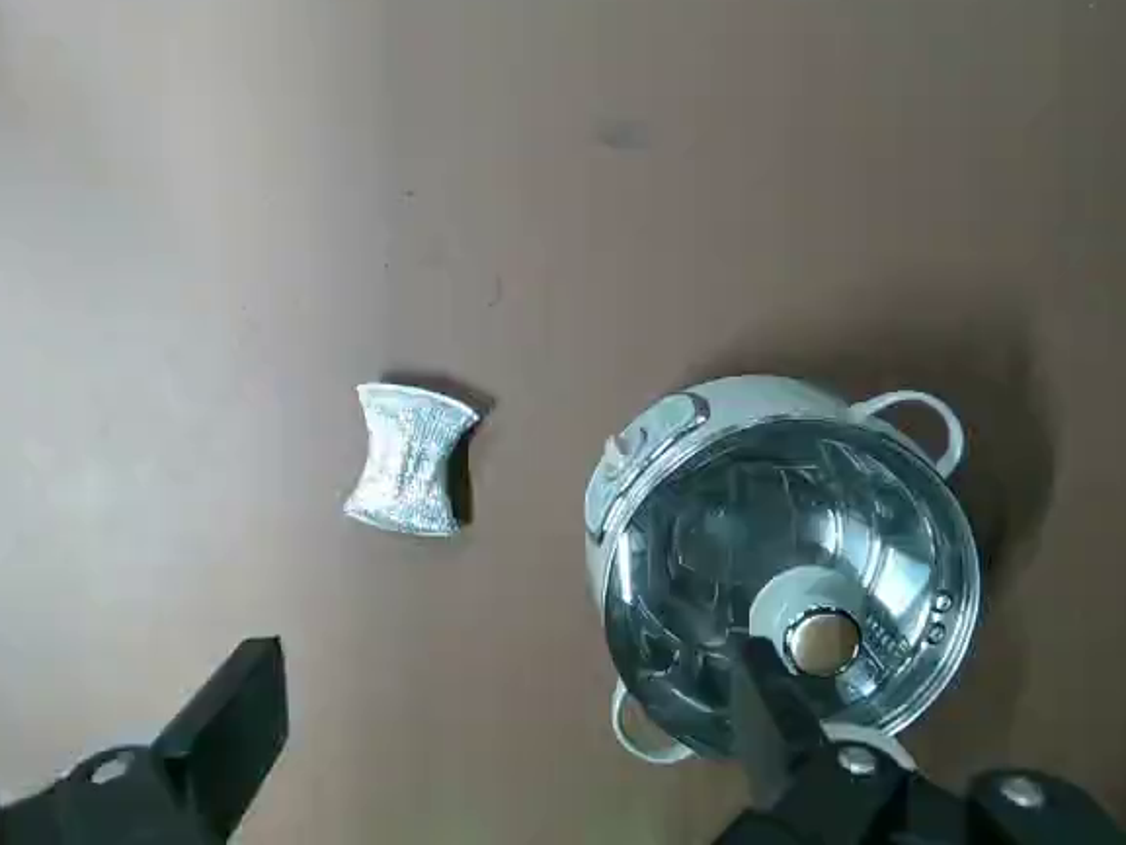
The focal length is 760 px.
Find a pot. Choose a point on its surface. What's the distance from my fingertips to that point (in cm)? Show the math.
Where the fingertips would meet: at (515, 644), depth ~ 15.6 cm
Pot: at (760, 508), depth ~ 59.2 cm
Ahead = object depth - fingertip depth = 59.2 - 15.6 = 43.6 cm
Right of the fingertips ~ 16.8 cm
Down from the fingertips ~ 4.6 cm
Distance = sqrt(ahead**2 + right**2 + down**2) = sqrt(43.6**2 + 16.8**2 + 4.6**2) = 47.0 cm
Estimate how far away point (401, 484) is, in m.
0.590
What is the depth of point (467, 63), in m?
0.546
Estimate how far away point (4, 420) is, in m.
0.593
